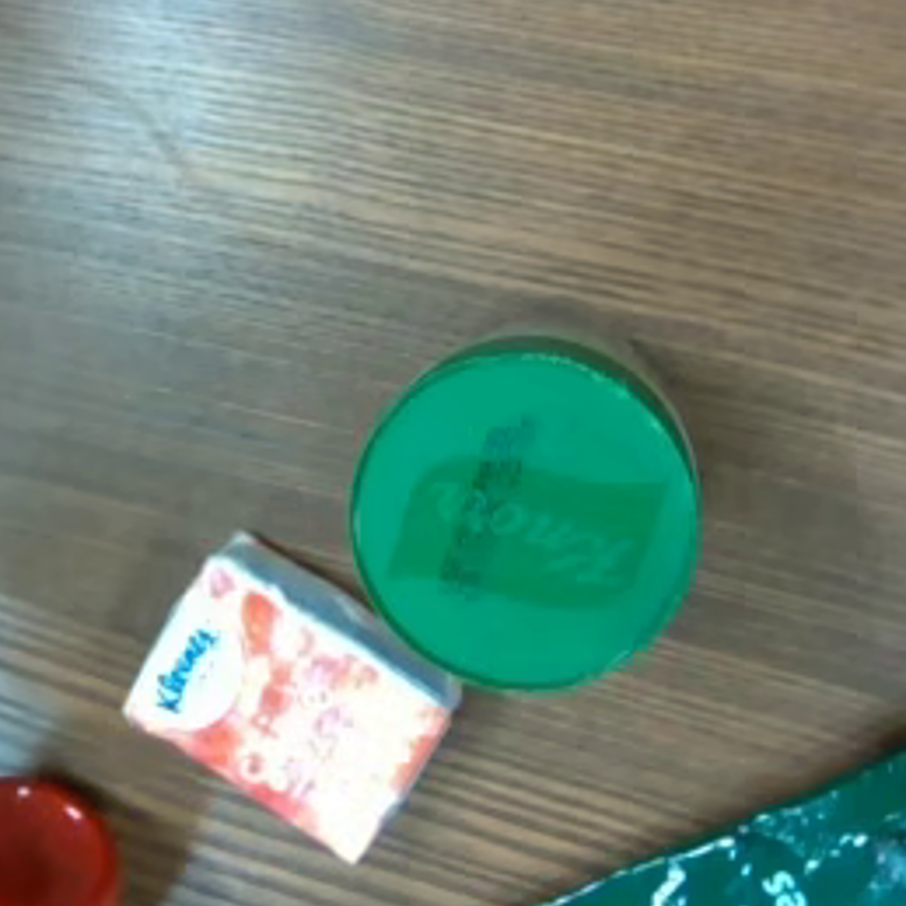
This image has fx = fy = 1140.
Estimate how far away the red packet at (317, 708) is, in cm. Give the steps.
Physical size ≈ 7.4 cm
Edge pixels: (174, 615), (417, 773)
Apparent size = sqrt((417 - 174)^2 + (773 - 615)^2) = 290 px
Distance from the camera = focal length * physical size / apparent size = 1140 * 7.4 / 290 = 29.1 cm
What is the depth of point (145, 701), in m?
0.298
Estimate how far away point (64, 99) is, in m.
0.310
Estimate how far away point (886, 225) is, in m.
0.272
